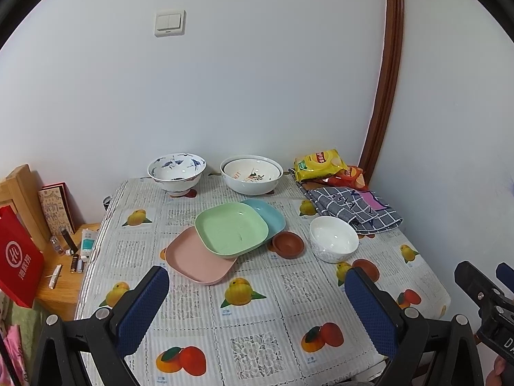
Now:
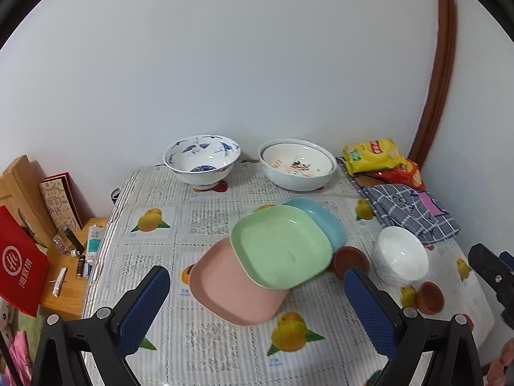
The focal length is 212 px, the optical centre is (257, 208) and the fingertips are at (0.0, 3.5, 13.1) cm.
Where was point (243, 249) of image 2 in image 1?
[204, 232]
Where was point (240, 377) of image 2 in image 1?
[200, 323]
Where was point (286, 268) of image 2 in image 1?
[234, 244]
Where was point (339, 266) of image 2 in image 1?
[279, 247]
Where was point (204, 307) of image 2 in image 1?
[176, 274]
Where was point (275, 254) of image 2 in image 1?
[227, 235]
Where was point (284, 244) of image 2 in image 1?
[234, 229]
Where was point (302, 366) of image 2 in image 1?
[248, 317]
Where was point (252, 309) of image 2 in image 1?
[210, 273]
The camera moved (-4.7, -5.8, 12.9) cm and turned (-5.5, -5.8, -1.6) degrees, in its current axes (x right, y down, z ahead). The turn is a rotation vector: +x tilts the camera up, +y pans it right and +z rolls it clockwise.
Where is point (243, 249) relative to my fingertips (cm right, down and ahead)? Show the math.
Same point in image 1: (204, 232)
Lens distortion: small
With the camera's turn undone = (204, 232) rotated by (5.5, 5.8, 1.6) degrees = (226, 210)
Parallax in y = 210 − 249 = -39 px
Pixels from centre = 210 − 208 = 2 px
Depth = (focal length × move down − pixels from centre × move ahead) / parallax = (212 × (-5.8) − 2 × 12.9) / (-39) = (-1229.6 − 25.8) / (-39) = -1255.4 / (-39) = 32.2 cm
Right of the camera ≈ -2.1 cm
Down from the camera ≈ 6.4 cm
From the fingertips = (right, down, depth) − fingertips = (-2.1, 6.4, 32.2) − (0.0, 3.5, 13.1) = (-2.1, 2.9, 19.1) cm
Between the fingers? no
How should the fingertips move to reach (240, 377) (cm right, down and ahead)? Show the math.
Same point in image 1: (200, 323)
Lens distortion: too large to triangulate
Depth ≈ 21.0 cm
Right of the camera ≈ -2.3 cm
Down from the camera ≈ 22.2 cm
From the fingertips = (right, down, depth) − fingertips = (-2.3, 22.2, 21.0) − (0.0, 3.5, 13.1) = (-2.3, 18.7, 7.9) cm
Between the fingers? no
